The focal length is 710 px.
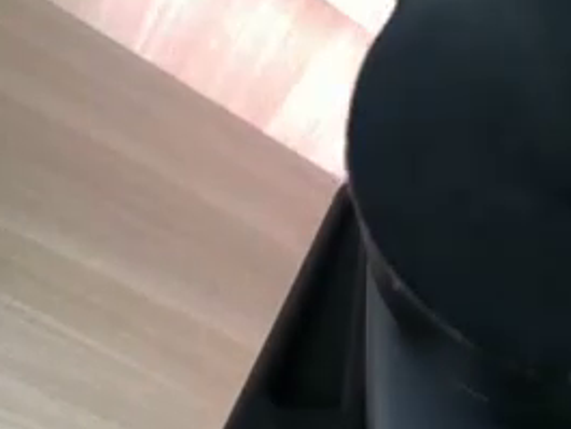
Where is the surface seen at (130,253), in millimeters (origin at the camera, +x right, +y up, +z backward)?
(-108, -29, -543)

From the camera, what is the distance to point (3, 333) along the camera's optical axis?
0.46 metres

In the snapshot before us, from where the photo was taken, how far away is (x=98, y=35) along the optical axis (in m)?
0.66

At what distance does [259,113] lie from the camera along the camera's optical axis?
69.0 cm

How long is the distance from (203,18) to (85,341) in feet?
0.97

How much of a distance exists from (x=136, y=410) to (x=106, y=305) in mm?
77

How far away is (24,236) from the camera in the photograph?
1.667ft

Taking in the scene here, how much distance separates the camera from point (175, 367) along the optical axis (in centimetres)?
50.4

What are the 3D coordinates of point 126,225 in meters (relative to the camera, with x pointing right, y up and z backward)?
(-0.114, -0.008, -0.557)

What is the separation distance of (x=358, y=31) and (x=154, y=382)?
0.33 m

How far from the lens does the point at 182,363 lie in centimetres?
50.9

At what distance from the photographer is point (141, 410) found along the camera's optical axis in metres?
0.47

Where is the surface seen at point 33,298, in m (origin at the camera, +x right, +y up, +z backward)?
(-0.155, -0.054, -0.485)

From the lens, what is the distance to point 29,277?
1.613 ft

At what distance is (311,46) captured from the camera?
24.68 inches
